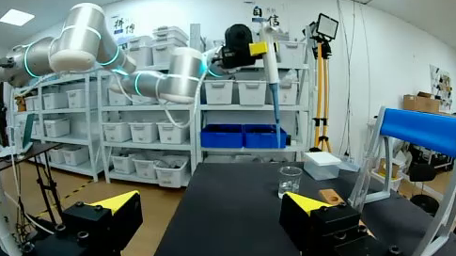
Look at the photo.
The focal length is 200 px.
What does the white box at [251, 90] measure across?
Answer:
0.24 meters
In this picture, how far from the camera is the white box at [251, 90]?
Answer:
1.81 meters
